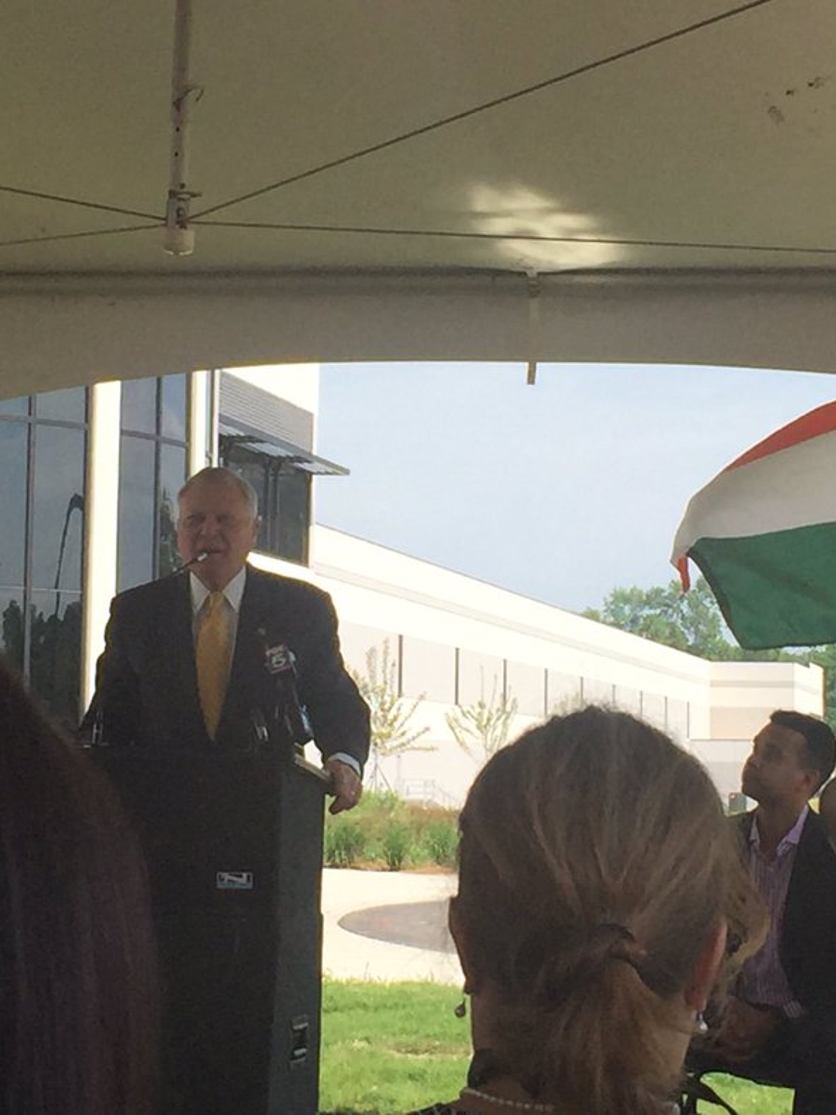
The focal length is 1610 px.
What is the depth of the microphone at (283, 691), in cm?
388.3
